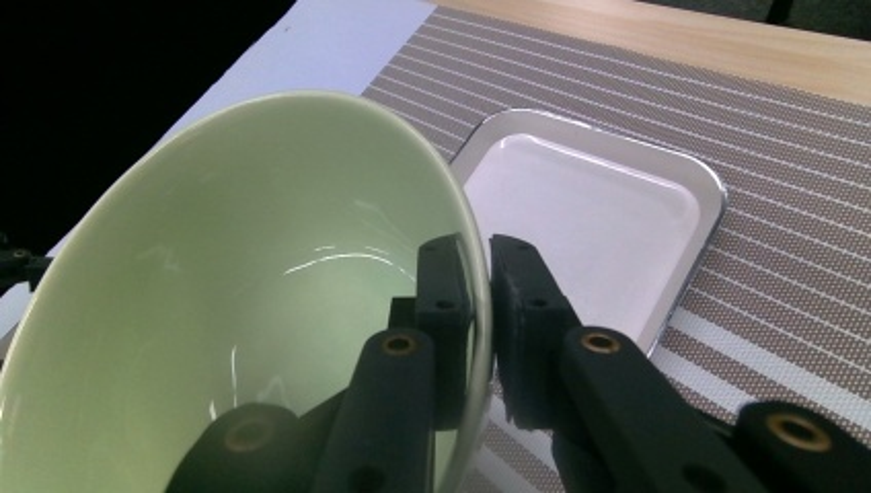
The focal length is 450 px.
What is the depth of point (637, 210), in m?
0.251
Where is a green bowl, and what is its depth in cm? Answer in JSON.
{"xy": [235, 298], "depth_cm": 13.9}
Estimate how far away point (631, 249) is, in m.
0.242
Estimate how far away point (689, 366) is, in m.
0.211
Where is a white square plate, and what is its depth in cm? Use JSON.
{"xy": [584, 218], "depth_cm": 25.9}
